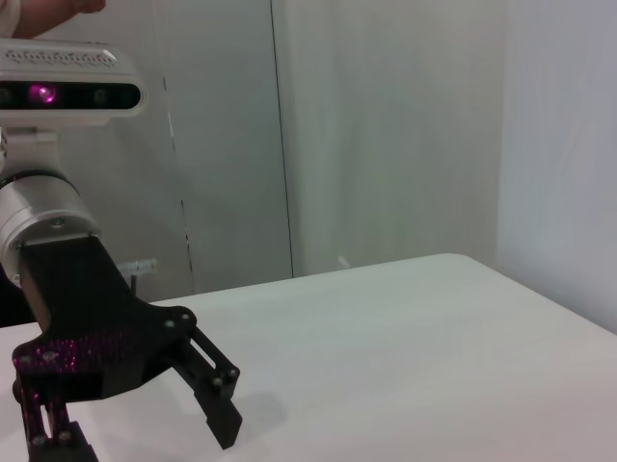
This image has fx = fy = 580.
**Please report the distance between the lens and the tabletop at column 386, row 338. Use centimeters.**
It's 55.9cm away.

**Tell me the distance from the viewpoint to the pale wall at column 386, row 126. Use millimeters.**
It's 1205mm away.

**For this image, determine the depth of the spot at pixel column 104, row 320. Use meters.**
The spot at pixel column 104, row 320 sits about 0.297m away.

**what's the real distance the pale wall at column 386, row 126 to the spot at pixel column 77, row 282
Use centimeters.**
Close to 96.5cm.

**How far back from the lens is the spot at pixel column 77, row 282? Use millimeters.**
Close to 313mm.

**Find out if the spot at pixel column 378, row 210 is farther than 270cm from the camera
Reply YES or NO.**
NO

